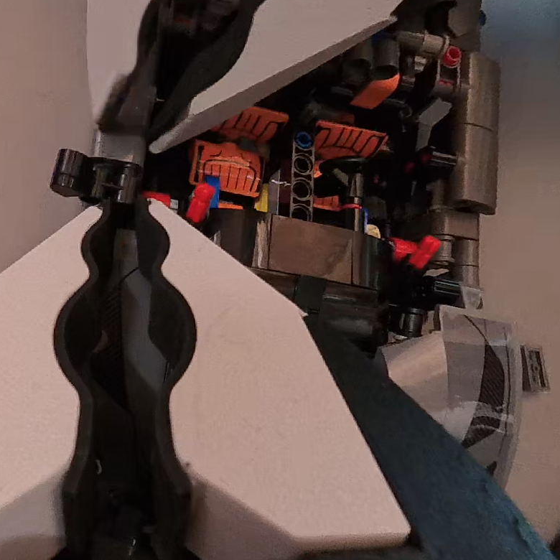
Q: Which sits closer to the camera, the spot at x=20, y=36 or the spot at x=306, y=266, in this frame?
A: The spot at x=306, y=266
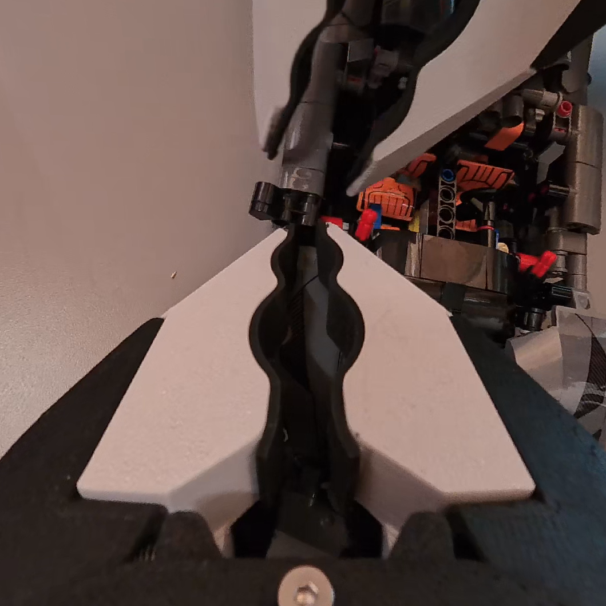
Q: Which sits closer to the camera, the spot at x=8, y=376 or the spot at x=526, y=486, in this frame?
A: The spot at x=526, y=486
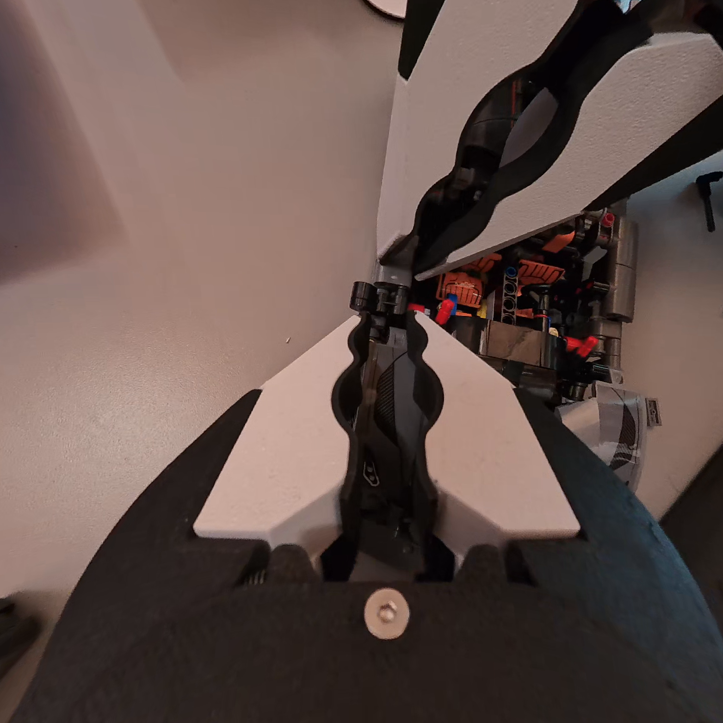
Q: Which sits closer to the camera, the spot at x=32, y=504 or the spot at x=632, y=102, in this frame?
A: The spot at x=632, y=102
